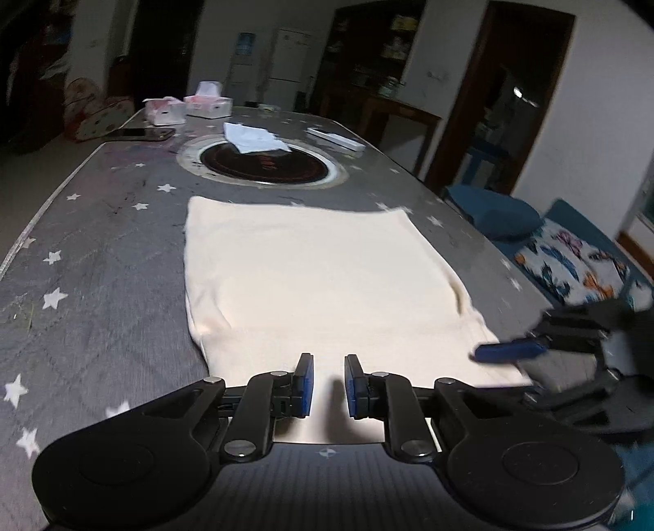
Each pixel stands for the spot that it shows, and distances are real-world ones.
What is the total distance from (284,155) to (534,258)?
127.6 centimetres

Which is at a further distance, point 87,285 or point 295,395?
point 87,285

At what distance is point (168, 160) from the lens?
0.43 metres

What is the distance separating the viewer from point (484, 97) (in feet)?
6.60

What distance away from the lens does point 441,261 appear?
344 mm

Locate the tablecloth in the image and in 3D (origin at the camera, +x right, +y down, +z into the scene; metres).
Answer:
[102,262], at (-0.209, -0.023, 0.223)

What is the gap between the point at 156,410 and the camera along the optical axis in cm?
6.7

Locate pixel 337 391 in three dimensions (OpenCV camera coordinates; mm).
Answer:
(5, 63, 178)

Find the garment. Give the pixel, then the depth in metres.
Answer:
(319, 278), 0.272 metres

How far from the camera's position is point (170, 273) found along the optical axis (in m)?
0.24

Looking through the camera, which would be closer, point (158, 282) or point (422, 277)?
point (158, 282)

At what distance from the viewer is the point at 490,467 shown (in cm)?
4.9

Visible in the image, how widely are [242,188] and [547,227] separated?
1.66 metres

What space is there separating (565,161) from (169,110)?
2048 millimetres

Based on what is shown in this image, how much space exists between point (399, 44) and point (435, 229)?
3433 millimetres

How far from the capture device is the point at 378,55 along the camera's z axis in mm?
2892

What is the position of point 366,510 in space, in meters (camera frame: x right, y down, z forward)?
(0.007, 0.040, 0.044)

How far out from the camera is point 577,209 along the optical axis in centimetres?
133.5

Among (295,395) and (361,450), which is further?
(295,395)
